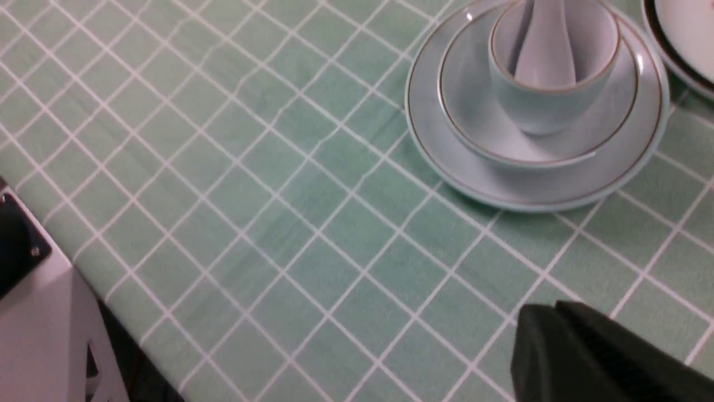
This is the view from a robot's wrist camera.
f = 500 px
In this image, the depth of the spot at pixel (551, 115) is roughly 32.9 cm.
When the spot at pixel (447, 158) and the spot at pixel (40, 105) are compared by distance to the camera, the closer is the spot at pixel (447, 158).
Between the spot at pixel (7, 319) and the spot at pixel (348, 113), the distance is 30.8 cm.
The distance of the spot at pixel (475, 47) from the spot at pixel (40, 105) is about 40.7 cm.
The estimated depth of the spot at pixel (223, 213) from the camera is 41.1 cm.
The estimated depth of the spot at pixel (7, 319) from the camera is 38.5 cm.
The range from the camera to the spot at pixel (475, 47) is 39.9 cm.
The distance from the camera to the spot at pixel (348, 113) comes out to 42.5 cm.
